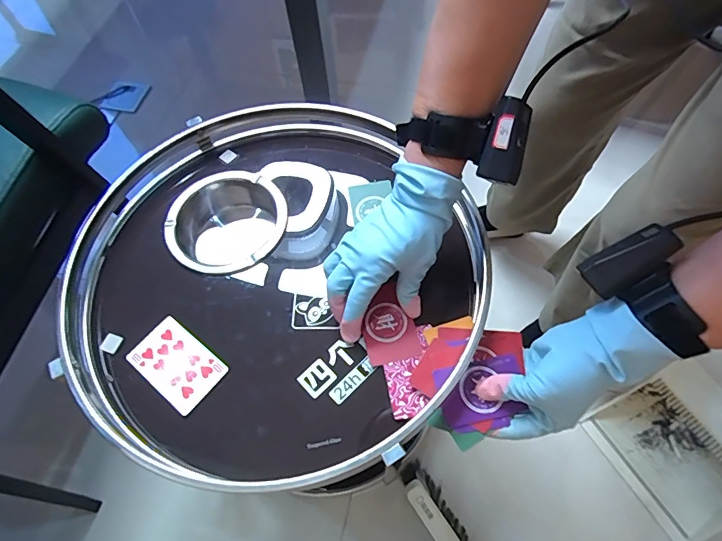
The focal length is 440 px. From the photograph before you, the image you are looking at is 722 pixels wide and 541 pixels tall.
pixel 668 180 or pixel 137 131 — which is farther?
pixel 137 131

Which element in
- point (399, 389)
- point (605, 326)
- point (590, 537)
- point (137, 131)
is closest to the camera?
point (605, 326)

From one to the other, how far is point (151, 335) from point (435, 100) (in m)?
0.364

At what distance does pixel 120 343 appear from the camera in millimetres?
460

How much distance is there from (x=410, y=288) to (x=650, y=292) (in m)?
0.202

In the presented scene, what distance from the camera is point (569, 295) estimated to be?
2.418 feet

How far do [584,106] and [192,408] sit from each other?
24.46 inches

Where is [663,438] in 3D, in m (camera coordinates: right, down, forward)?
(0.589, 0.327, 0.854)

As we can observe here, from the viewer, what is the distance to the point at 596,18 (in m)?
0.518

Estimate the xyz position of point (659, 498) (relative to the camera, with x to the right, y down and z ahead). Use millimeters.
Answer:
(553, 423, 812)

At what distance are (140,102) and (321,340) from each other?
4.207ft

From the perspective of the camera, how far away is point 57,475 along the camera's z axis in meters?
0.823

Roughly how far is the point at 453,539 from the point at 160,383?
53.9 cm

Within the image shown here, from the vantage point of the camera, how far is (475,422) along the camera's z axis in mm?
405

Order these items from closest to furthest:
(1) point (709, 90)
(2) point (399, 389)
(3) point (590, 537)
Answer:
1. (2) point (399, 389)
2. (1) point (709, 90)
3. (3) point (590, 537)

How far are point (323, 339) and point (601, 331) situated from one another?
25.5 cm

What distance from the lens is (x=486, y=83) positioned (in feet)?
1.201

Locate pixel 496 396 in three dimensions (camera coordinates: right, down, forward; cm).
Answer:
(12.5, 11.6, 40.3)

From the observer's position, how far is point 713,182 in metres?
0.453

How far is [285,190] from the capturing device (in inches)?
79.78

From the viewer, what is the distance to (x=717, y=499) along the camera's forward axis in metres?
0.799

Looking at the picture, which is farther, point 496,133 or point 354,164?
point 354,164

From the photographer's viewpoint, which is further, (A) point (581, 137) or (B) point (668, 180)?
(A) point (581, 137)
